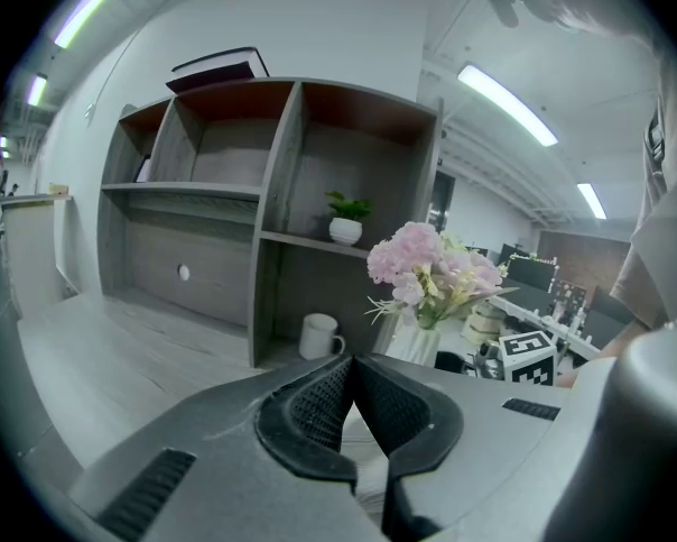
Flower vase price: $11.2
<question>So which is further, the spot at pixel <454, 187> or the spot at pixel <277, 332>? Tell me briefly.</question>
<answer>My answer is the spot at pixel <454, 187>.</answer>
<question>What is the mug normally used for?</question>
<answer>Drinking hot beverages</answer>
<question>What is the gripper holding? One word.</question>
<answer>Nothing</answer>
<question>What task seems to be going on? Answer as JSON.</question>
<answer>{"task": "unclear, possibly arranging items on a desk shelf"}</answer>
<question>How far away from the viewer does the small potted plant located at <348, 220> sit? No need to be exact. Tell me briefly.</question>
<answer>Approximately 293mm.</answer>
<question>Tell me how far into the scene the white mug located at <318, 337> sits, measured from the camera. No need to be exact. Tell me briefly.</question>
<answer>Its depth is about 362mm.</answer>
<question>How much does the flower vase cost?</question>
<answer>$11.2</answer>
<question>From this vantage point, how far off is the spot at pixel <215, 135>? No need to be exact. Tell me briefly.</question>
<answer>323mm.</answer>
